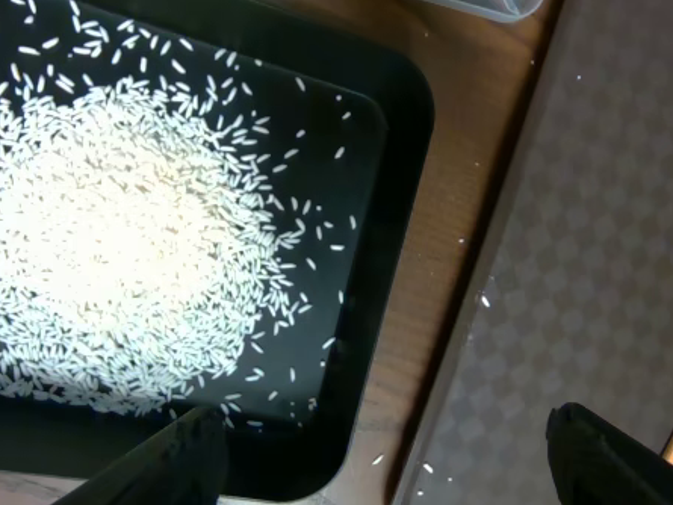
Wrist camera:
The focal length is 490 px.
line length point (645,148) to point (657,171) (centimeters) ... 1.5
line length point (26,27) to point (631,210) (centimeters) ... 29.4
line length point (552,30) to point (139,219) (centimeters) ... 21.7
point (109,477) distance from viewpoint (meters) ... 0.068
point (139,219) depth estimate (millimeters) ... 219
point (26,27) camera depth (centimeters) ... 20.8
